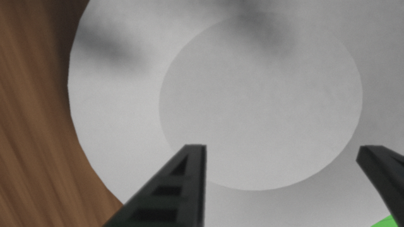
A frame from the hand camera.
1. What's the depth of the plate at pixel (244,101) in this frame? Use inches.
About 4.4 inches.
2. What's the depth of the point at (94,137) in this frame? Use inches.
About 4.4 inches.
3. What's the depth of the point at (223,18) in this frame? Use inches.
About 3.8 inches.
